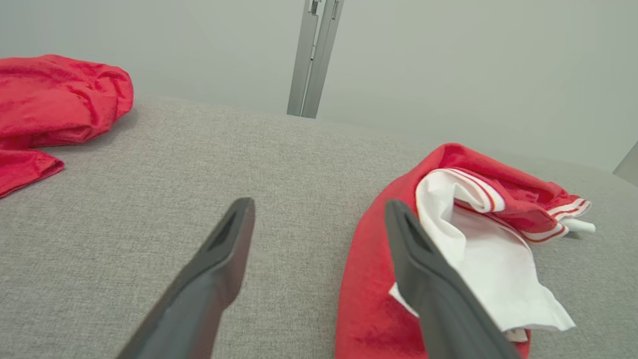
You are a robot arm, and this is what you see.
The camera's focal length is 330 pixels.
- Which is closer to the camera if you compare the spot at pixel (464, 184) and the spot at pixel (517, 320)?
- The spot at pixel (517, 320).
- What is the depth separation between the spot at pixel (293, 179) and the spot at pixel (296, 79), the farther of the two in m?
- 0.435 meters.
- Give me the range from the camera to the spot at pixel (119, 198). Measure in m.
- 0.245 meters.
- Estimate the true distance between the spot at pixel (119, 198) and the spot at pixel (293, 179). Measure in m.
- 0.150 meters.
